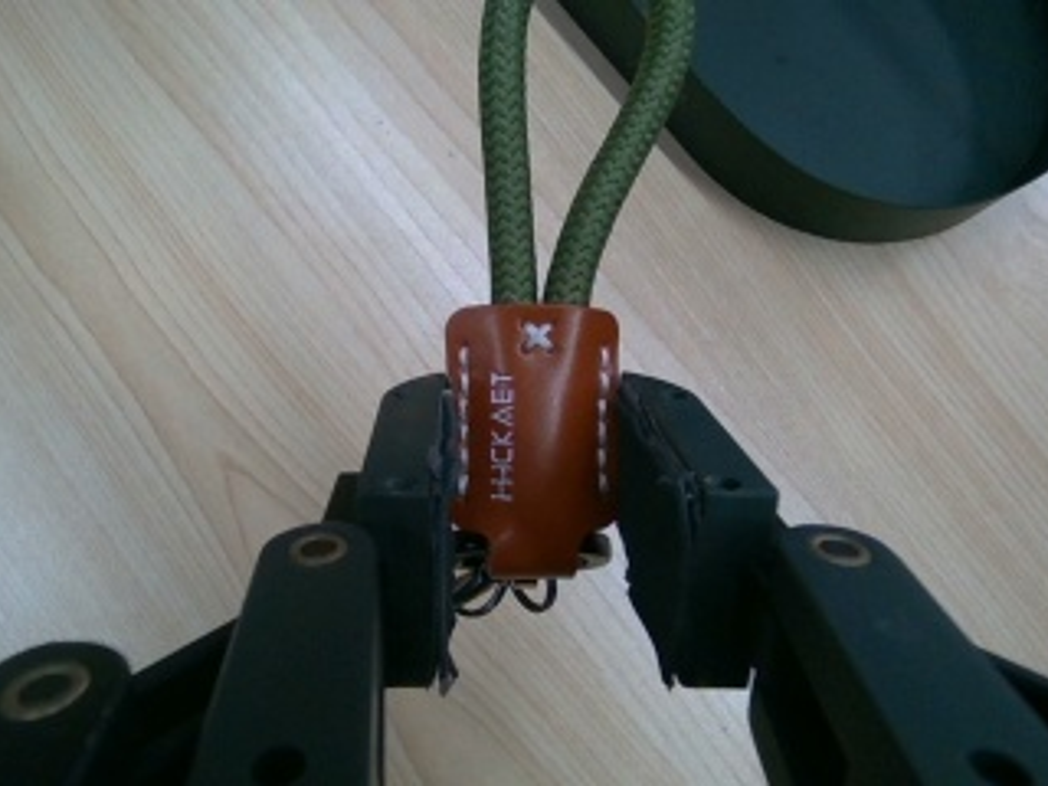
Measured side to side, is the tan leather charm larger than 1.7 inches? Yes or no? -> no
